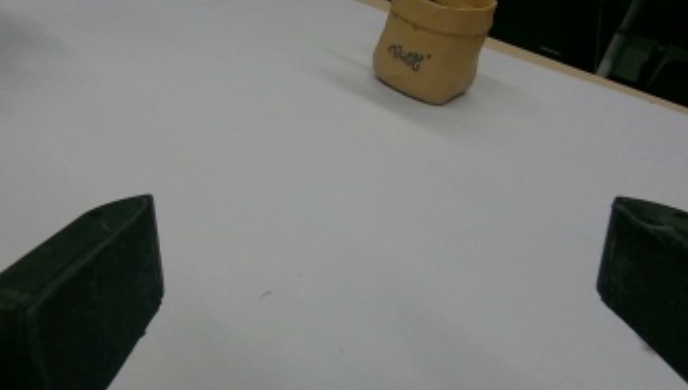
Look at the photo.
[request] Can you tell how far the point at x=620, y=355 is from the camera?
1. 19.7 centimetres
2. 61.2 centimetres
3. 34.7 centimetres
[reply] 1.
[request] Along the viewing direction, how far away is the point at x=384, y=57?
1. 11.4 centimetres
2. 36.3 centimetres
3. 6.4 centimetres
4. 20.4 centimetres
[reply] 2.
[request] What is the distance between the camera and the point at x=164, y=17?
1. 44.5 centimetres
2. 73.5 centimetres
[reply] 1.
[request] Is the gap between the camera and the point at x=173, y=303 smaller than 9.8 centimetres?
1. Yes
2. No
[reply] 2.
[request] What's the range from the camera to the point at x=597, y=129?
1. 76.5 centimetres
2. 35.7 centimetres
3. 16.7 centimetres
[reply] 2.
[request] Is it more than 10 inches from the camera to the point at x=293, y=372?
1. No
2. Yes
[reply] 1.
